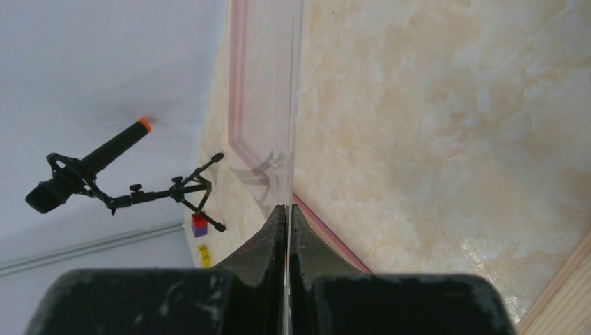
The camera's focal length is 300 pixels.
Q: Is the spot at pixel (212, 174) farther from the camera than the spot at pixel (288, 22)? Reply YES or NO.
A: YES.
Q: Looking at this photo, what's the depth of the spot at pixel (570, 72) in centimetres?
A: 13.5 centimeters.
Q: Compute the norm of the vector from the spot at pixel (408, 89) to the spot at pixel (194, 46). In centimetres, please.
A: 43.8 centimeters.
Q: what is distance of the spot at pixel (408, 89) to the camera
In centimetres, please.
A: 20.9 centimeters.
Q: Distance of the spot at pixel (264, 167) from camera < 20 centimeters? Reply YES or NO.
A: NO.
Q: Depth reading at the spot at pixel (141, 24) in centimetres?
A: 46.2 centimeters.
